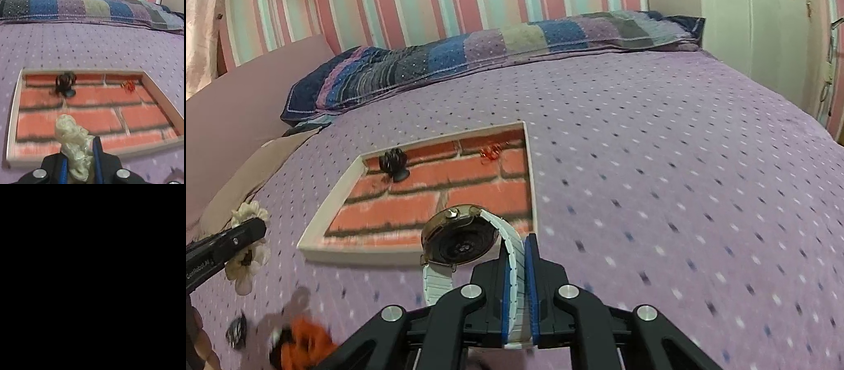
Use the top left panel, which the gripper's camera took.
Question: For this photo, is the cream fabric flower near [77, 150] or the striped pillow near [52, 10] closer to the camera?
A. the striped pillow
B. the cream fabric flower
Answer: B

Question: For the white-rimmed tray near [14, 115] and the dark ornament near [65, 83], whose distance to the camera is larger?
A. the white-rimmed tray
B. the dark ornament
Answer: B

Question: The dark ornament near [65, 83] width?
A. 7.1cm
B. 2.6cm
C. 4.3cm
D. 11.6cm
Answer: C

Question: Can you measure the striped pillow near [52, 10] to the dark ornament near [65, 83]?
A. 42.9cm
B. 71.3cm
Answer: B

